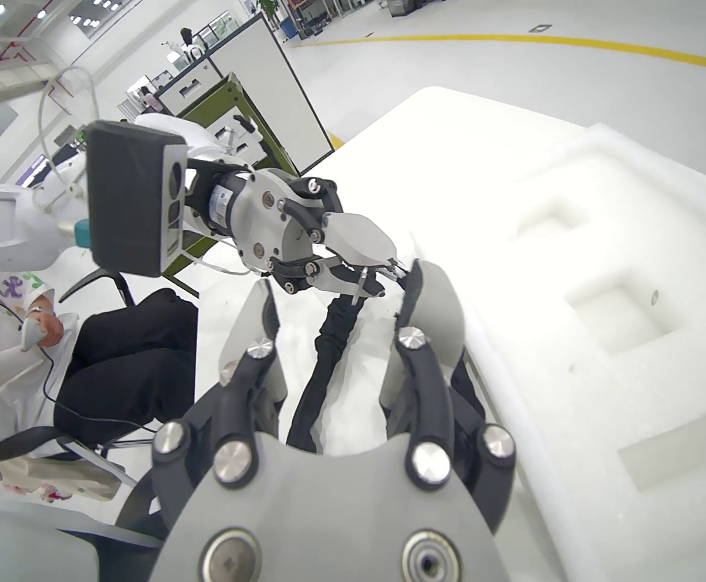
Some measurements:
Need depth of the spot at (232,42) from the camera.
115.3 cm
how far is it the spot at (542,242) to the spot at (232,42)
158.7 cm
Could you check which is nearer to the camera, the spot at (542,242) or the spot at (236,312)?
The spot at (542,242)
